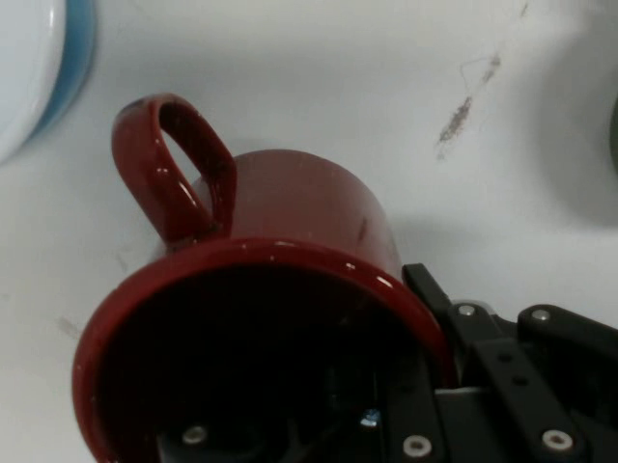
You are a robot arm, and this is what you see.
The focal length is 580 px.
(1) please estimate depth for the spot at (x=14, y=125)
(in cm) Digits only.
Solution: 23.4
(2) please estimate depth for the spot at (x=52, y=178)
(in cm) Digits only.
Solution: 30.5
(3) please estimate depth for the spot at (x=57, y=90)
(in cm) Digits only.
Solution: 26.6
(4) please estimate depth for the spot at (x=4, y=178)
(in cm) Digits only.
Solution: 30.8
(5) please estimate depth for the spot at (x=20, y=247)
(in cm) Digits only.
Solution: 31.7
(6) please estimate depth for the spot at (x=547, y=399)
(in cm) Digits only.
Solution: 10.3
